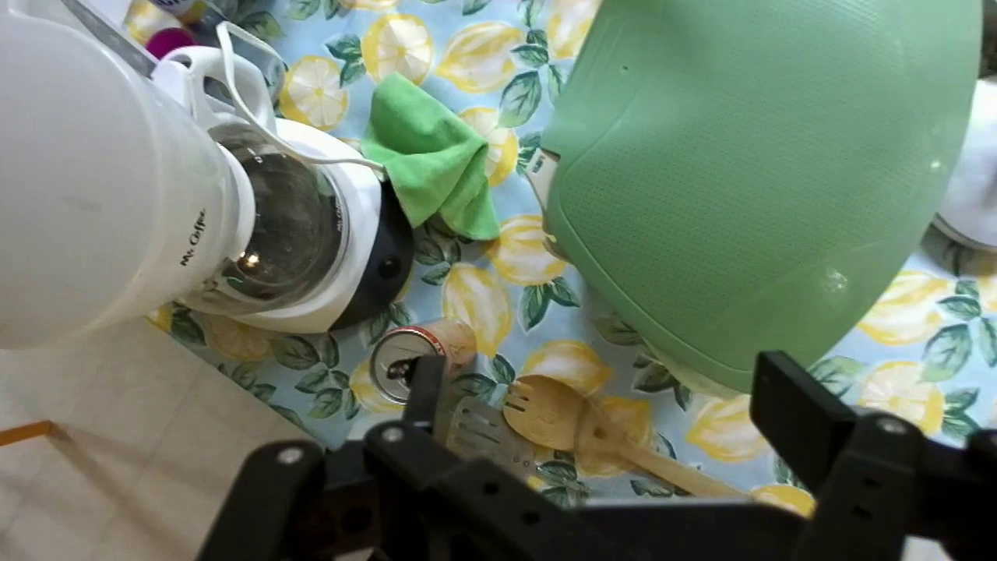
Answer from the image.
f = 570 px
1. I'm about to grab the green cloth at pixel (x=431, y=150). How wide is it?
about 8.8 cm
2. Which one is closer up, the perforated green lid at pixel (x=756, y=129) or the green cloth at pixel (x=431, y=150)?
the perforated green lid
